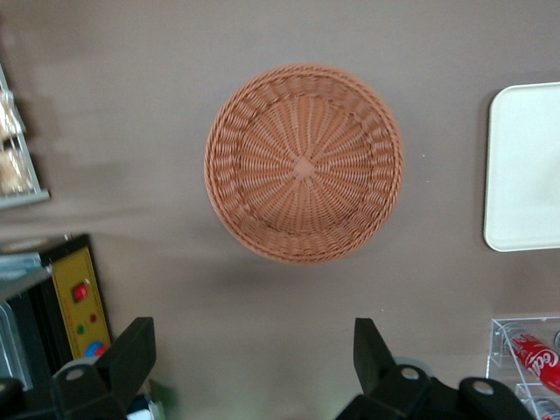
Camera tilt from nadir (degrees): 11
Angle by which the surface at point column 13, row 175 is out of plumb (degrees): 81
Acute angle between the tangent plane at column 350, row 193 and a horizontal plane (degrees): 2
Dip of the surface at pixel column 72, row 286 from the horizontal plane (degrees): 90
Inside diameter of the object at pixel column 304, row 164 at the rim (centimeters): 27.4
